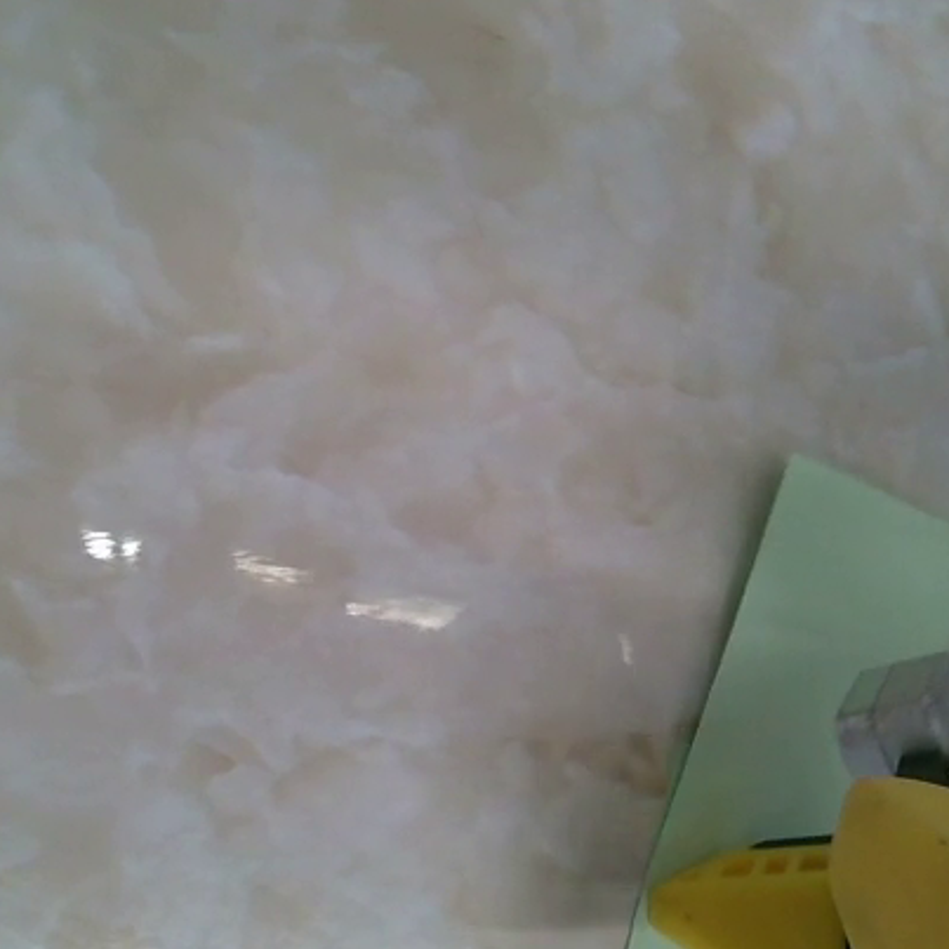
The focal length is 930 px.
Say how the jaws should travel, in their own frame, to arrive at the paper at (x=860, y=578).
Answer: Right 160 mm / down 99 mm / forward 205 mm.
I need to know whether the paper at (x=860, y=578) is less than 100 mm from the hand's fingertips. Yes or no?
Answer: No.
